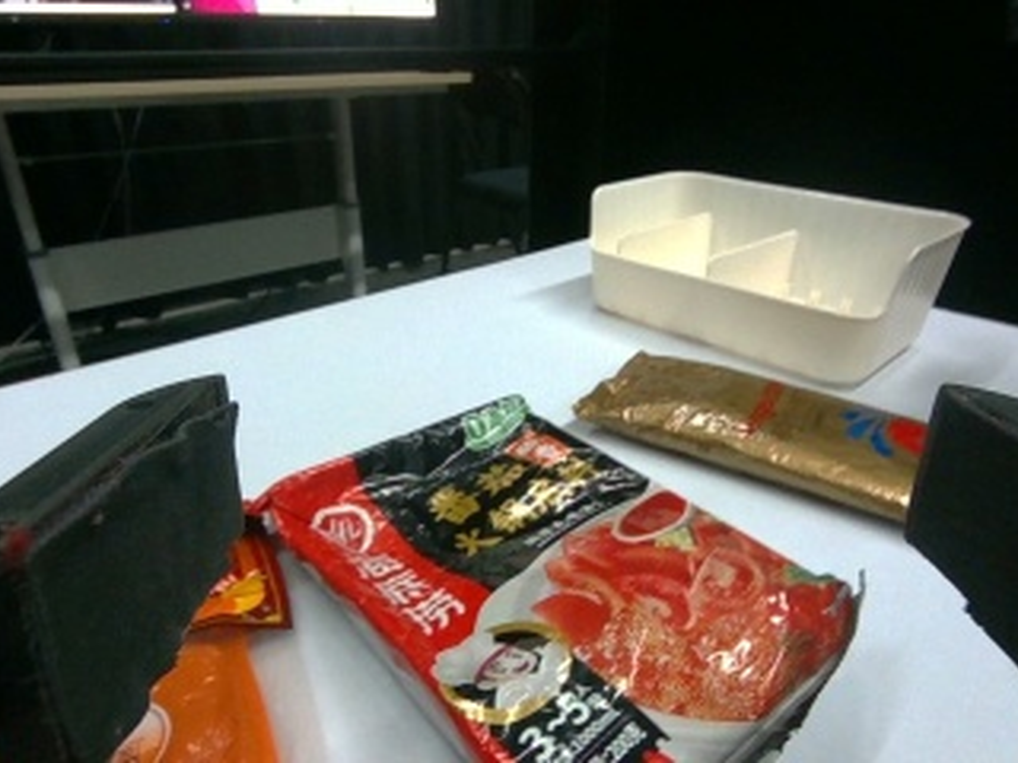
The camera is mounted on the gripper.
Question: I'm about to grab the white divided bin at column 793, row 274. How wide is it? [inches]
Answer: Approximately 9.0 inches.

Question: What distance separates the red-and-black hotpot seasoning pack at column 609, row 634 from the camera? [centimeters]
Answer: 20.5 centimeters.

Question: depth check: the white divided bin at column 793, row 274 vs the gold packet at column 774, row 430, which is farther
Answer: The white divided bin is further away.

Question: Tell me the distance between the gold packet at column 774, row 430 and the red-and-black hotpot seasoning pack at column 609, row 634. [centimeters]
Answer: About 18.6 centimeters apart.

